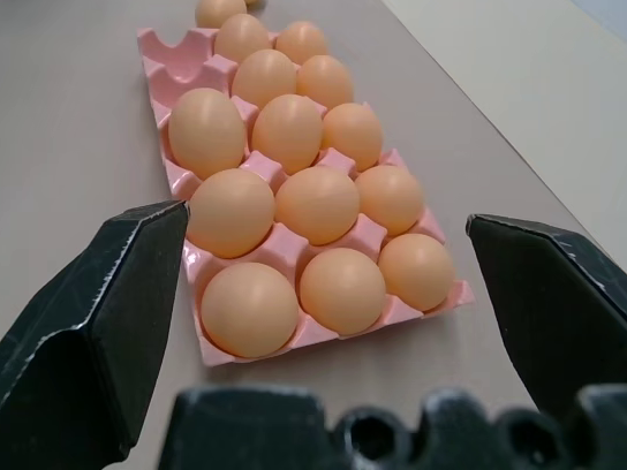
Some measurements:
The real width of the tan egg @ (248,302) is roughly 4 centimeters.
